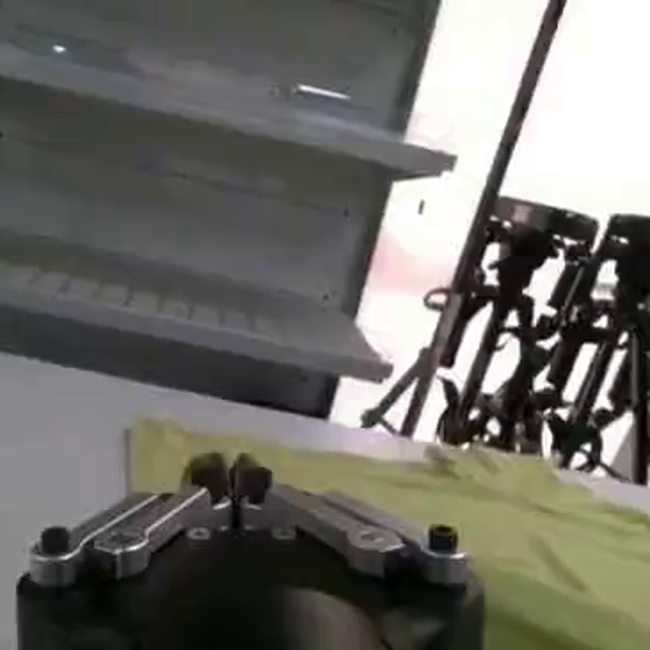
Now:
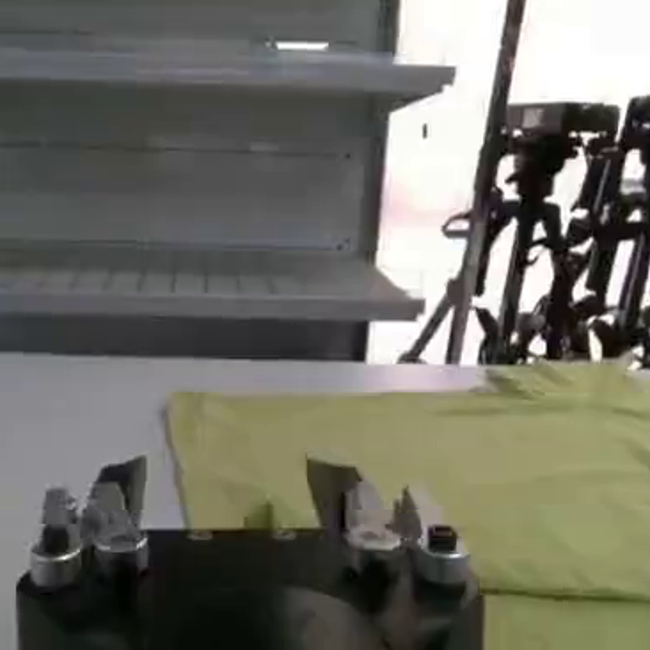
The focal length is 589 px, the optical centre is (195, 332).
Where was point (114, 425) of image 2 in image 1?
[80, 438]
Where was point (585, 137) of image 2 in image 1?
[565, 241]
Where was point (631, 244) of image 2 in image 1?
[594, 347]
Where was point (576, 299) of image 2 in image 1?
[535, 389]
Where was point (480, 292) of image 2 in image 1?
[449, 364]
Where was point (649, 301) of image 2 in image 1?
[603, 403]
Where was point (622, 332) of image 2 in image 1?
[573, 429]
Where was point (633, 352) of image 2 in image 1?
[581, 448]
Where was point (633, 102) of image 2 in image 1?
[613, 218]
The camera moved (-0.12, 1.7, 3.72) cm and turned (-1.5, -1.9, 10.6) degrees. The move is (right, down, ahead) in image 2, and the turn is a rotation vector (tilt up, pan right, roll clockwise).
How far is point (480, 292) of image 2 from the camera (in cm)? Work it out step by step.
Same point in image 1: (449, 364)
Lens distortion: small
Without the rotation = (449, 364) rotated by (1.5, 1.9, -10.6) degrees = (473, 299)
Shift in x = 473 - 480 = -7 px, too small to triangulate
Estimated depth: about 124.3 cm
